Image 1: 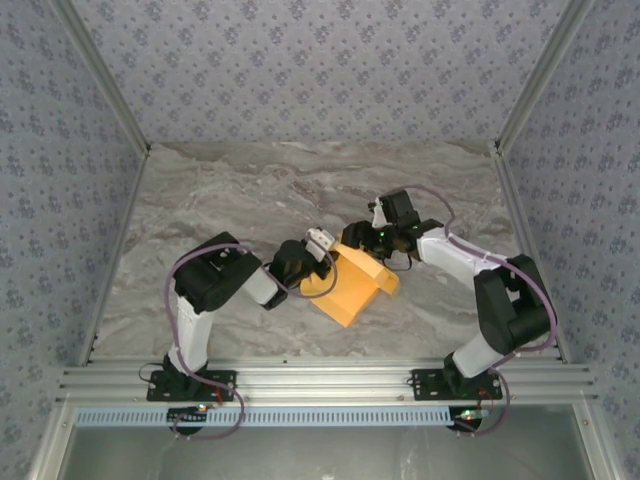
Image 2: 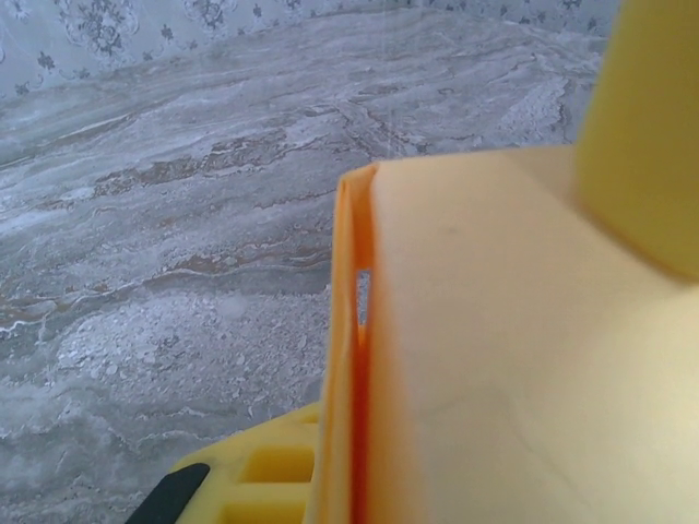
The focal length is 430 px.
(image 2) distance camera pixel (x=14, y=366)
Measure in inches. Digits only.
6.1
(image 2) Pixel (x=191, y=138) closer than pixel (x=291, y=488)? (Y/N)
N
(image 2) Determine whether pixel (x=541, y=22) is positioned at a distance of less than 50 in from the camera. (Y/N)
Y
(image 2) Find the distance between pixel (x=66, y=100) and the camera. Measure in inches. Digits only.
13.3
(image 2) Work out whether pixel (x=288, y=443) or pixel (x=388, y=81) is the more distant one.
pixel (x=388, y=81)
